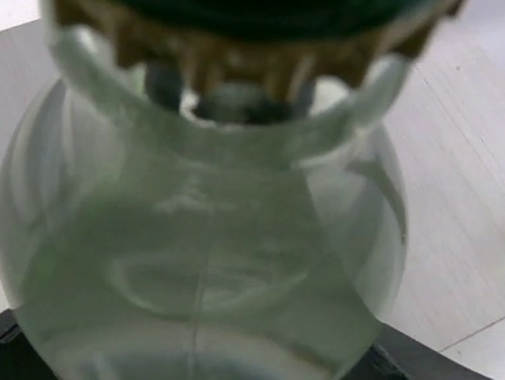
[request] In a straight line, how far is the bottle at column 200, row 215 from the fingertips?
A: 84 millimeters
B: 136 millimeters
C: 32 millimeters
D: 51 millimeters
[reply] A
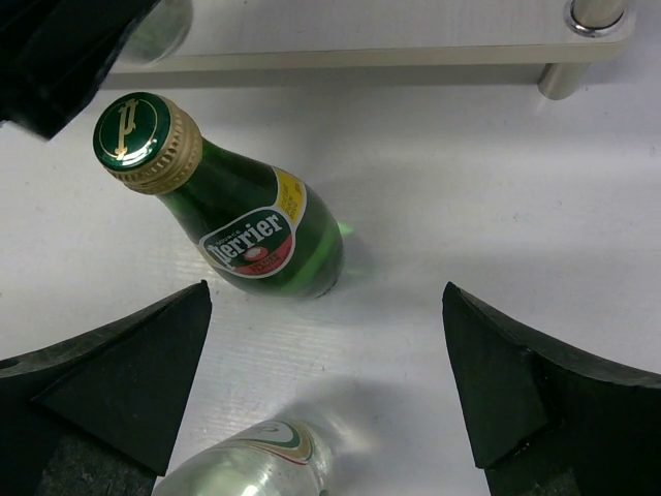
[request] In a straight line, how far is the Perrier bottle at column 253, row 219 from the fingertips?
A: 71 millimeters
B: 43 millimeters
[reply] B
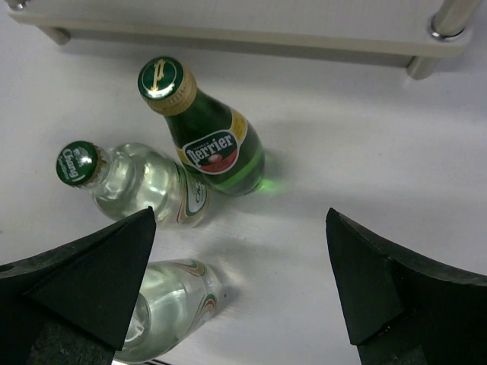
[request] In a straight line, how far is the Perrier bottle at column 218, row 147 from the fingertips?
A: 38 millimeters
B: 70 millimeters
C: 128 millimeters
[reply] B
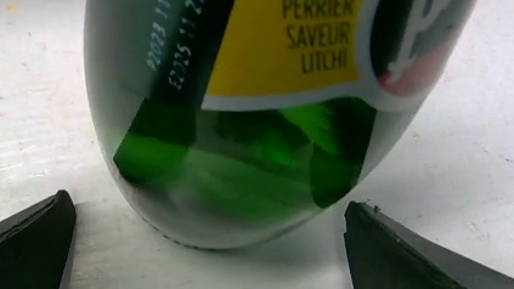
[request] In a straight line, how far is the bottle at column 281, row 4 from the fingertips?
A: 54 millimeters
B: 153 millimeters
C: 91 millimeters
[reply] C
